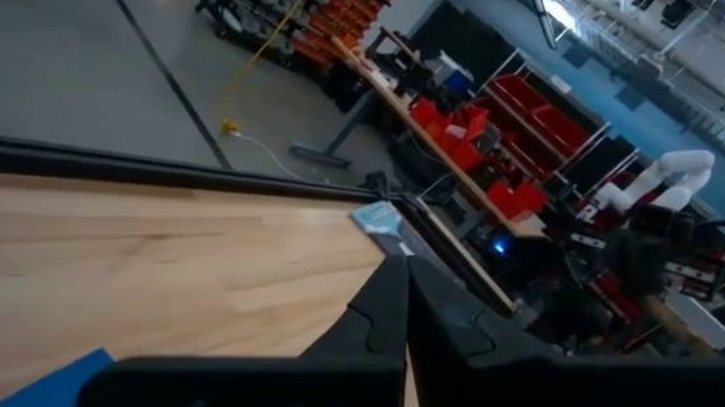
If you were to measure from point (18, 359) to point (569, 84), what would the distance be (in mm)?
5199

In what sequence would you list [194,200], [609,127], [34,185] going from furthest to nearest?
[609,127] → [194,200] → [34,185]

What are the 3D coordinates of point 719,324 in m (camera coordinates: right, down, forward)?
(1.637, 0.558, 1.868)

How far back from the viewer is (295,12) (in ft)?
13.91

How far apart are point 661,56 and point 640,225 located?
14.897 ft

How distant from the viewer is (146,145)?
195.9cm

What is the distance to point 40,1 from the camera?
7.454ft

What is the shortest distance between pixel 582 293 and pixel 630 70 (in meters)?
4.67

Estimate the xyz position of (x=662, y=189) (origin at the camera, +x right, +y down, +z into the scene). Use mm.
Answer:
(1472, -70, 2009)

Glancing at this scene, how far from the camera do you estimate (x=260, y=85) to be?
141.51 inches

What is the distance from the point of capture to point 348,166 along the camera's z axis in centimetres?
359.5

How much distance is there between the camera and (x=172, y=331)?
1.004 feet

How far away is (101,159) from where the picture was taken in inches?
14.26

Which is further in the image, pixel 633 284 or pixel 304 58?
pixel 304 58

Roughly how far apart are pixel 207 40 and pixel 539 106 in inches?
130.96

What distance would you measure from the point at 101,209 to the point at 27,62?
6.719 feet

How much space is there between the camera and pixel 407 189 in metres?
3.34

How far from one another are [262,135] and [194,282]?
104.21 inches

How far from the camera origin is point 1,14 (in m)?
1.97

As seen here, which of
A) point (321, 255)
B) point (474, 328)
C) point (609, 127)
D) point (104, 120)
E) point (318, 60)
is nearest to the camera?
point (474, 328)

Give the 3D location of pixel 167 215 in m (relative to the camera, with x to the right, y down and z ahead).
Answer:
(-0.182, 0.011, 0.392)

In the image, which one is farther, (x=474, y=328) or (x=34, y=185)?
(x=34, y=185)

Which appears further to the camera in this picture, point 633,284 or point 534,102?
point 534,102
